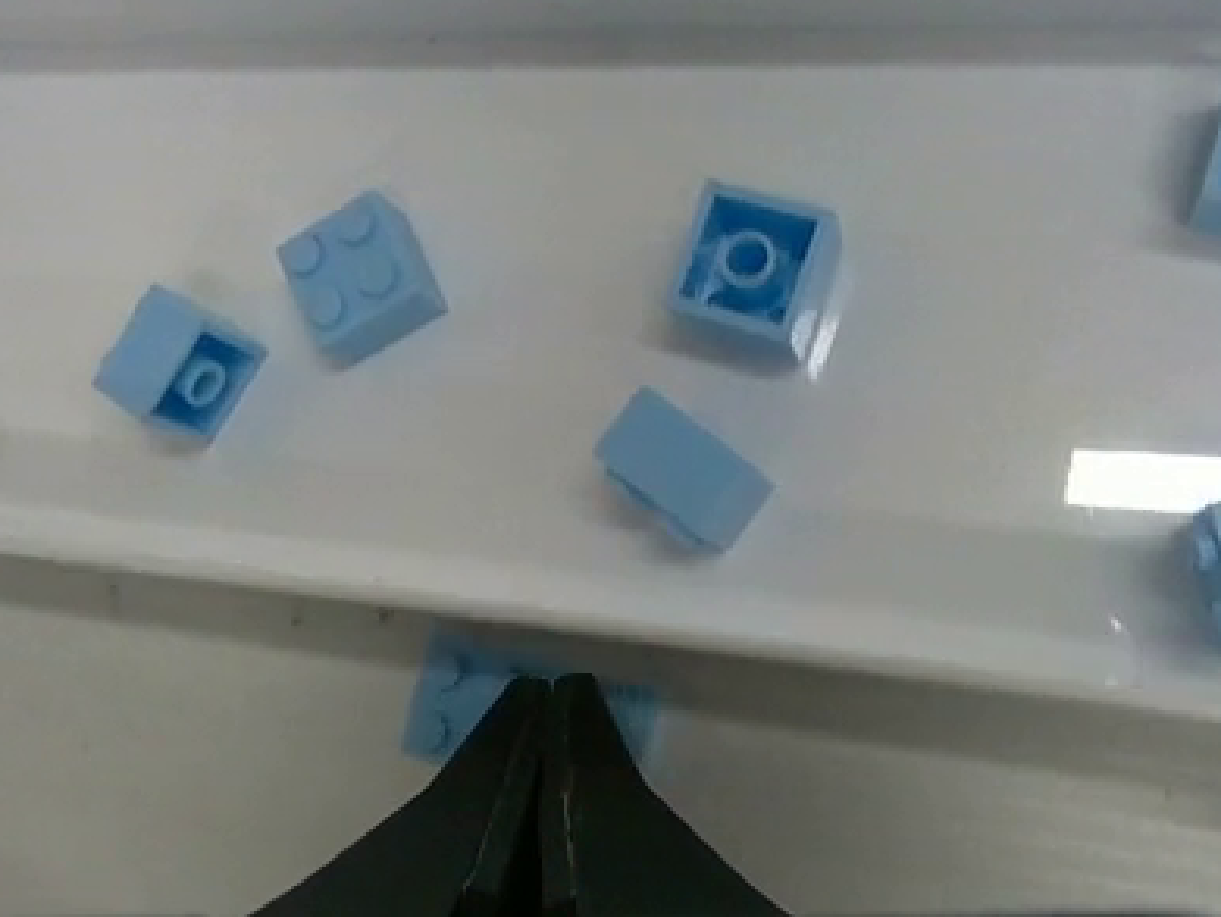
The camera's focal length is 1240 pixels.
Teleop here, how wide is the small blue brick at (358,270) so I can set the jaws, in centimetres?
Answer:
1.7 centimetres
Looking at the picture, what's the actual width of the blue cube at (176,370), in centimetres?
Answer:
1.7 centimetres
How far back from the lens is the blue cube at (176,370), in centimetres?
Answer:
16.1 centimetres
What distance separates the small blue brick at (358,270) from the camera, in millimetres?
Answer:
155 millimetres
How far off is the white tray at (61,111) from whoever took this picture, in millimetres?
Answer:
186 millimetres
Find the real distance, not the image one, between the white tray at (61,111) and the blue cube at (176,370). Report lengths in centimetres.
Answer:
5.6 centimetres
